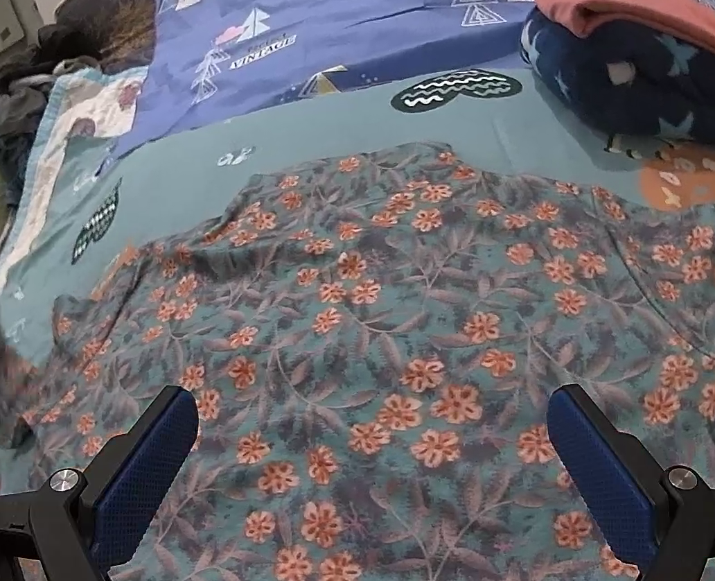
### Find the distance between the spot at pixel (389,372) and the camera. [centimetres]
21.3 cm, roughly.

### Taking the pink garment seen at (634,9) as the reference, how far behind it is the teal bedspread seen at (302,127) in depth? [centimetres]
22.0 cm.

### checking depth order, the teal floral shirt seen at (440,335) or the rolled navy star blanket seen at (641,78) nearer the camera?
The teal floral shirt is closer.

